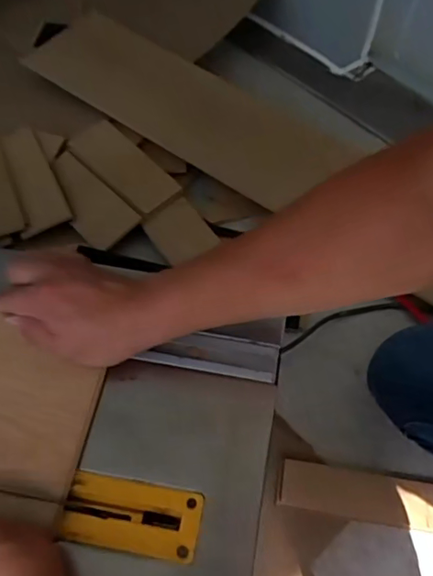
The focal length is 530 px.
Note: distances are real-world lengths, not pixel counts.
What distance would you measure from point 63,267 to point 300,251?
19.6 cm

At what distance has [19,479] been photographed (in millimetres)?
405

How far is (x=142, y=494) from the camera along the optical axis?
1.334 ft

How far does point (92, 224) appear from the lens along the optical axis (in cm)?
87.7

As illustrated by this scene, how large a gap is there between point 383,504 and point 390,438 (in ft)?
0.282

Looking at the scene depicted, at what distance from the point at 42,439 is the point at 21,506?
0.050 meters

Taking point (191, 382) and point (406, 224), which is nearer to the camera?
point (406, 224)

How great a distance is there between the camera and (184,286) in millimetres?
413

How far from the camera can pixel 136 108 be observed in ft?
3.310

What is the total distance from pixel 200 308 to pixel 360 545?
1.415ft

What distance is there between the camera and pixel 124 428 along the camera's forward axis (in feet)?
1.389

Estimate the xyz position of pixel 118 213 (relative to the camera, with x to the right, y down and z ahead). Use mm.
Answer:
(-160, -122, 878)

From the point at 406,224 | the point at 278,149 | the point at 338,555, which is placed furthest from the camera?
the point at 278,149

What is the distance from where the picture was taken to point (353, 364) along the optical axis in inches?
31.24

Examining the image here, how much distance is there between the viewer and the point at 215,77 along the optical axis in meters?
1.021

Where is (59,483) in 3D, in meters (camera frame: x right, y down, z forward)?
(-0.120, 0.150, 0.407)

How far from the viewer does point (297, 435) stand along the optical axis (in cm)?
71.2

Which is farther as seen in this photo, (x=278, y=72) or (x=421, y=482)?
(x=278, y=72)

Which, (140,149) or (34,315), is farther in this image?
(140,149)

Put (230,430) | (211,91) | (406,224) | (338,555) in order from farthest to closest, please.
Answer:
1. (211,91)
2. (338,555)
3. (230,430)
4. (406,224)

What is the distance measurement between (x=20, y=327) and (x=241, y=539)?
245 millimetres

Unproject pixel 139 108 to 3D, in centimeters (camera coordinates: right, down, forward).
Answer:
(-14.4, -33.7, 101.1)

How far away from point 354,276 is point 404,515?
1.480ft
